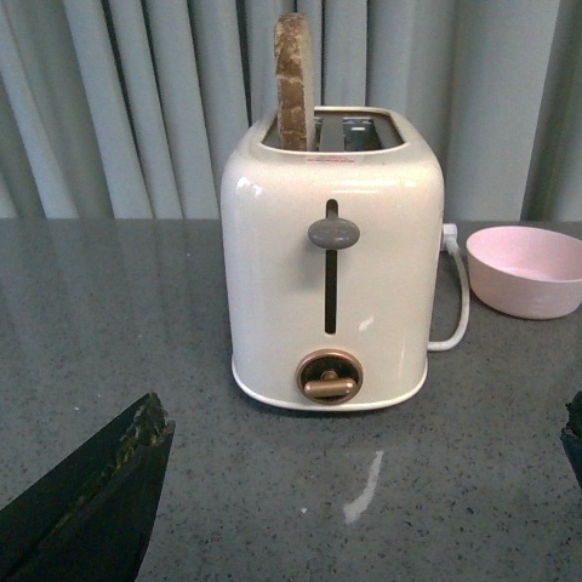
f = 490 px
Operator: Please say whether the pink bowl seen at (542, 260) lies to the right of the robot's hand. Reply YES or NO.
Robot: YES
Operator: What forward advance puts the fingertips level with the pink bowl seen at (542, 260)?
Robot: Close to 35.6 cm.
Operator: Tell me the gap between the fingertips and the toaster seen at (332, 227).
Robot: 13.0 cm away.
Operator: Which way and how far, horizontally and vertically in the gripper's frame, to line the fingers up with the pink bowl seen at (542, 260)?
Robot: You'd move 21.8 cm right and 13.8 cm down.
